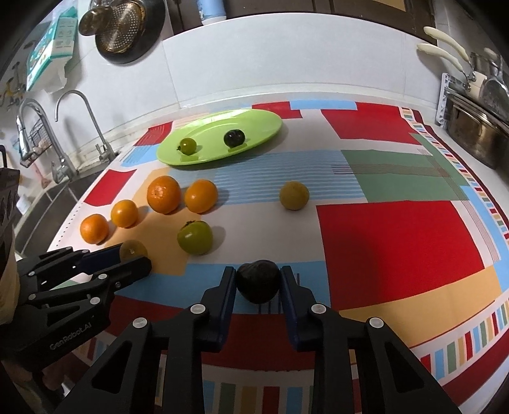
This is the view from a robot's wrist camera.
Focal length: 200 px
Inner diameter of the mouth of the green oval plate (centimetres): 19.7 cm
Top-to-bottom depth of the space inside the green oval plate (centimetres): 1.6 cm
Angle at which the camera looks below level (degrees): 43°
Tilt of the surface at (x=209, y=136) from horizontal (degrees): 2°
